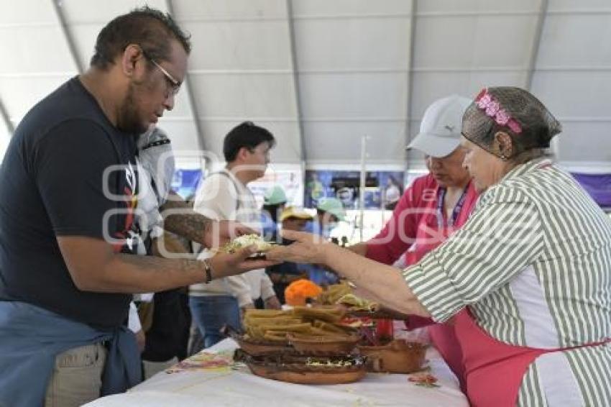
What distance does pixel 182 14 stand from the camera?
11.1m

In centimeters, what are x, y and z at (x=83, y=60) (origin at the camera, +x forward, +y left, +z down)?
(1200, 414, -267)

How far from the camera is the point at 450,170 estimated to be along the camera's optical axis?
107 inches

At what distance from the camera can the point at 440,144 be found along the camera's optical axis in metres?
2.70

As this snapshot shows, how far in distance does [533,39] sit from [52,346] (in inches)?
416

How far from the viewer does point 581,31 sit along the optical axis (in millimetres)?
10602

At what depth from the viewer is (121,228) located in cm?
173

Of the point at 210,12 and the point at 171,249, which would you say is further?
the point at 210,12

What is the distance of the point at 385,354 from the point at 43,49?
11483 millimetres

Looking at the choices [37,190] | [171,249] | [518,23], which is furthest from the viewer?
[518,23]

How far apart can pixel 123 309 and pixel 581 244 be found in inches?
48.6

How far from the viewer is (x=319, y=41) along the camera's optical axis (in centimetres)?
1123

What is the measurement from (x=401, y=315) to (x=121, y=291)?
107cm

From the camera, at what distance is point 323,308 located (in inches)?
89.7

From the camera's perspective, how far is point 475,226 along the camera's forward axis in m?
1.60

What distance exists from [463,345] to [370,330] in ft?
2.32

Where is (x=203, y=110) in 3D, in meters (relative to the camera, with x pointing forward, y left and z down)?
(12.51, 1.98, -1.81)

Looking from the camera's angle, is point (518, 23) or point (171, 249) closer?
point (171, 249)

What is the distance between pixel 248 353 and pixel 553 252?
37.5 inches

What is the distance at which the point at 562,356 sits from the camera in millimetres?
1566

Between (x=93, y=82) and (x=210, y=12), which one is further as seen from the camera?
(x=210, y=12)

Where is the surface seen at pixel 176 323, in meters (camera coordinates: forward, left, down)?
(3.63, 0.73, 0.68)

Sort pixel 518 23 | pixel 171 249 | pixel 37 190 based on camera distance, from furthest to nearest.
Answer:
pixel 518 23, pixel 171 249, pixel 37 190
